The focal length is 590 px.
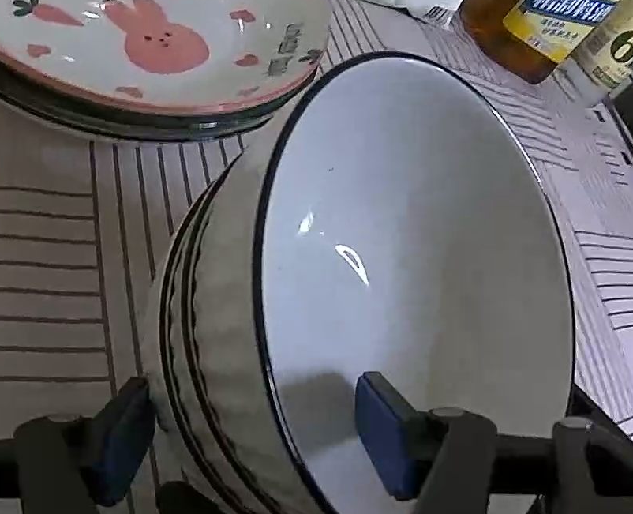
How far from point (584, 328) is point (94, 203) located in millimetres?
300

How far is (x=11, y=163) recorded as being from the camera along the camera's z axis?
20.9 cm

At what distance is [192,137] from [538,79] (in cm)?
38.9

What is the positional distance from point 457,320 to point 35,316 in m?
0.140

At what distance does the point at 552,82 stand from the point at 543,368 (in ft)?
1.481

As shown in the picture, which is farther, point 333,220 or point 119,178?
point 119,178

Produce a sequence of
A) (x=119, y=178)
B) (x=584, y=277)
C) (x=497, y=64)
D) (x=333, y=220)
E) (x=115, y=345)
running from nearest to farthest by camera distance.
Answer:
(x=333, y=220) → (x=115, y=345) → (x=119, y=178) → (x=584, y=277) → (x=497, y=64)

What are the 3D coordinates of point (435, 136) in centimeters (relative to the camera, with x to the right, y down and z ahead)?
(3.5, -3.5, 16.8)

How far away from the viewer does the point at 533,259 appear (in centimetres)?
17.3

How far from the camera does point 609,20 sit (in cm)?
47.9

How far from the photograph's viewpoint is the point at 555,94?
52.2 centimetres

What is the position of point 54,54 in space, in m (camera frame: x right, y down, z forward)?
(-0.106, -0.084, 0.217)

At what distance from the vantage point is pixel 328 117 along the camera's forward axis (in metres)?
0.154

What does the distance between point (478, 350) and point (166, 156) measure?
6.04 inches

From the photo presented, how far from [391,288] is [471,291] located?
0.026 m

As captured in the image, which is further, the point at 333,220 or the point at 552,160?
the point at 552,160

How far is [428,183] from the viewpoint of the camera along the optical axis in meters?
0.175

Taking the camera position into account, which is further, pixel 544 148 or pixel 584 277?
pixel 544 148

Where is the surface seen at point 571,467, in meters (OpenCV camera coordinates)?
(0.039, 0.032, 0.080)

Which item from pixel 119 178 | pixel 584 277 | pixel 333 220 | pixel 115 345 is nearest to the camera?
pixel 333 220

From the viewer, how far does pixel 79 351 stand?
0.622 ft

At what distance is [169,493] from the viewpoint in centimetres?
17.7

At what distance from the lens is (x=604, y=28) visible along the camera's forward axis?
48.4cm
